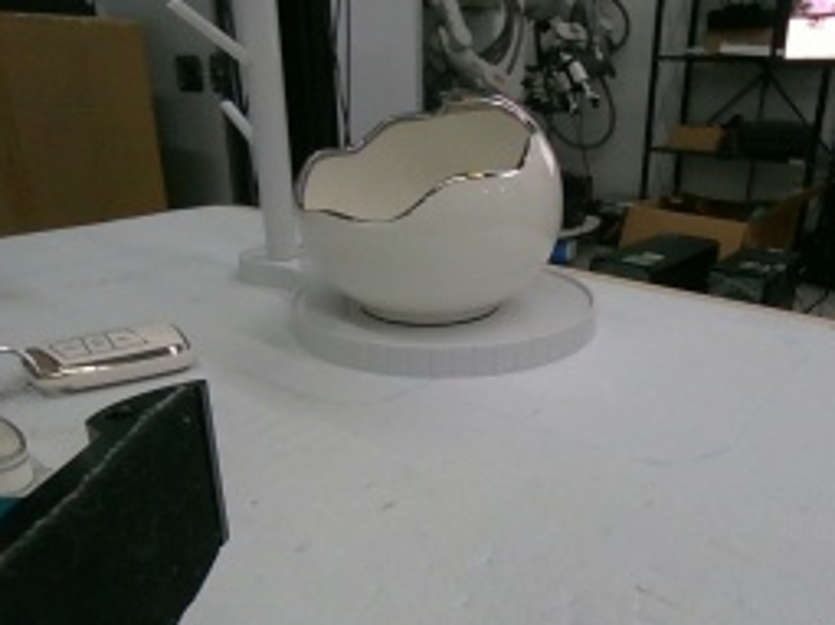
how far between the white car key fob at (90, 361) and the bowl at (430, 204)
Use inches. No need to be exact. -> Approx. 6 inches.
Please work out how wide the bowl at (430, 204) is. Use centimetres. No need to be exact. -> Approx. 13 centimetres.
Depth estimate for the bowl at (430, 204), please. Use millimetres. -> Approx. 299 millimetres.
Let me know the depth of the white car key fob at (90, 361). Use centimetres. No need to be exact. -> Approx. 31 centimetres.
